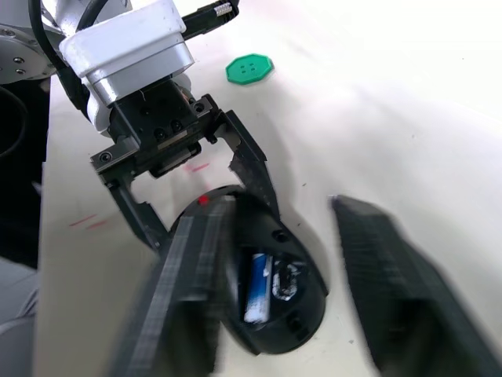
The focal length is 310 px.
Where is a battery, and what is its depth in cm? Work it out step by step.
Pixel: (255, 287)
Endpoints: (256, 323), (261, 253)
Size in the image = sqrt((261 - 256)^2 + (323 - 253)^2) = 70 px
True size ≈ 3.4 cm
Distance from the camera = focal length * true size / size in the image = 310 * 3.4 / 70 = 15.1 cm
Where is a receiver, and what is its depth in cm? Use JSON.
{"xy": [285, 294], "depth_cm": 15.3}
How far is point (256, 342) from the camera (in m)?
0.152
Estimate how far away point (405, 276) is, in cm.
6.2
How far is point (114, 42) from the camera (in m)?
0.123
